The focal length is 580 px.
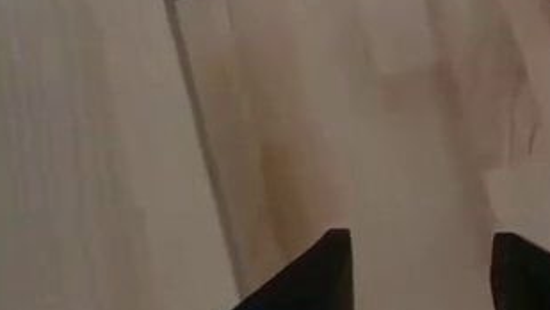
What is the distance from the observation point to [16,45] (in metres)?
0.283

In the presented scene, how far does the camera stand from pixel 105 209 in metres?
0.260

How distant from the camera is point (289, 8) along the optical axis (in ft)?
1.336

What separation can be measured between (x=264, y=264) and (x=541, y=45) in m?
0.232

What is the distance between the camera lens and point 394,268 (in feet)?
1.179

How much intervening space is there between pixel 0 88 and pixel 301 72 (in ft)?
0.599

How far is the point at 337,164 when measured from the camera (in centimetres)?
38.1

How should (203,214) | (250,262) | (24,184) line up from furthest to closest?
(250,262), (24,184), (203,214)

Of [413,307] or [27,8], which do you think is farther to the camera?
[413,307]

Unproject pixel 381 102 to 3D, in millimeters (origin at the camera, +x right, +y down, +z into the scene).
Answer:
(71, -35, 378)

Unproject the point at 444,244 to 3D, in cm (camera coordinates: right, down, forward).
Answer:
(10.7, 5.7, 35.2)

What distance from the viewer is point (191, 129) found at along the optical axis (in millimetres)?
253

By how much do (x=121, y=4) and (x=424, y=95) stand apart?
194 mm

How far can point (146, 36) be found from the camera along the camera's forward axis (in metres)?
0.264

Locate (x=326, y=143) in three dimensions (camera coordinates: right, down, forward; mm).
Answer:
(35, -8, 385)

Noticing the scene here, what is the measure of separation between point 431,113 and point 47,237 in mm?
231

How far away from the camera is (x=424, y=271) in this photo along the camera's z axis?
353 mm

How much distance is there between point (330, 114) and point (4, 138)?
0.623ft

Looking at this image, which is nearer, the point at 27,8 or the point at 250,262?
the point at 27,8

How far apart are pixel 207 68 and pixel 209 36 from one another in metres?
0.023

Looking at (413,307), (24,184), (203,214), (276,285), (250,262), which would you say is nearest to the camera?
(276,285)

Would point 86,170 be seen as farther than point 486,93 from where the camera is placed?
No

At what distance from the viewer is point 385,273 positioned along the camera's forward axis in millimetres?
361
